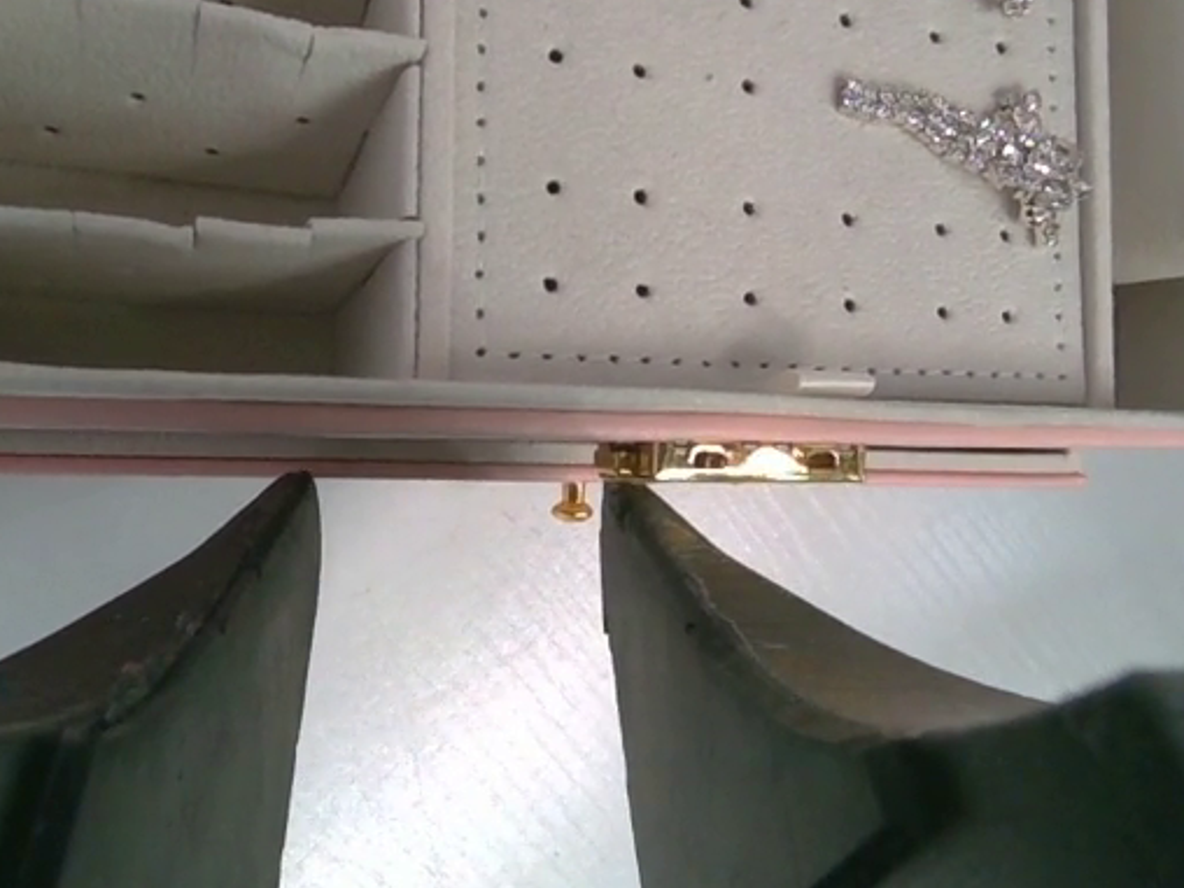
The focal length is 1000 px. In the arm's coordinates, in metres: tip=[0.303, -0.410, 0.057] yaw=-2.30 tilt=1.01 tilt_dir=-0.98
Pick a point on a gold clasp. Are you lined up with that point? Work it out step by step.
Gold clasp: pixel (730, 462)
Where the gripper would land if lowered straight down: (385, 491)
Error right in the picture ≈ 0.026 m
Error up in the picture ≈ 0.006 m
Picture right, in the arm's axes = (cos(yaw), sin(yaw)) = (cos(-2.30), sin(-2.30)) = (-0.666, -0.746)
Picture up, in the arm's axes = (-sin(yaw), cos(yaw)) = (0.746, -0.666)
Move = error right · picture right + error up · picture up = 0.026 · (-0.666, -0.746) + 0.006 · (0.746, -0.666) = (-0.013, -0.023) m
New position = tip + move = (0.303, -0.410) + (-0.013, -0.023) = (0.290, -0.433) m
Length of the move = √((-0.013)² + (-0.023)²) = 0.026 m
Lined up (within 0.02 m)? 0.026 ≥ 0.02, so no
